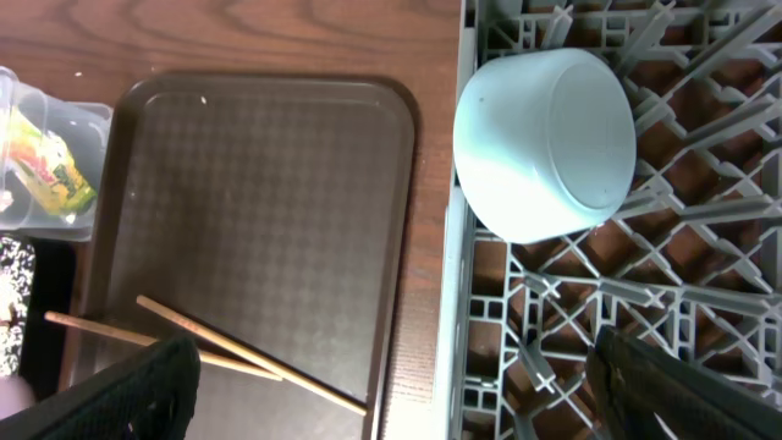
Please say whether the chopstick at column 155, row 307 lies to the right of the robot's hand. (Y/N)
N
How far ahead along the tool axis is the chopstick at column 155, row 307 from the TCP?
23.0cm
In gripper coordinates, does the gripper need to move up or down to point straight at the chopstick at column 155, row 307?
down
